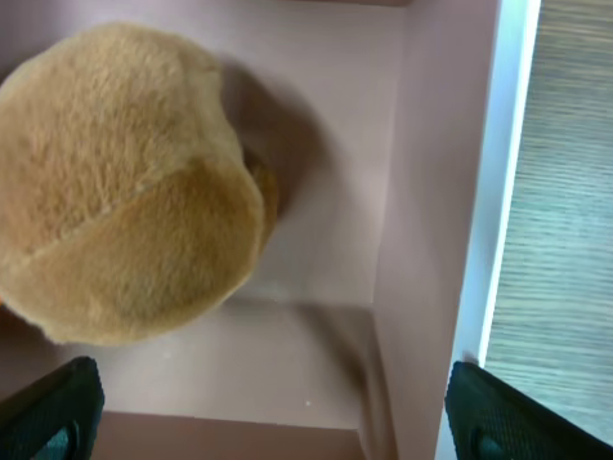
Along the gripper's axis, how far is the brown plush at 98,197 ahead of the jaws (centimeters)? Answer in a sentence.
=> The remaining forward travel before the fingers are even with the brown plush at 98,197 is 1.9 cm.
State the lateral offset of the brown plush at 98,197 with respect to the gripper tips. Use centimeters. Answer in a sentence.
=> To line the gripper up with the brown plush at 98,197, it needs to move 4.1 cm left.
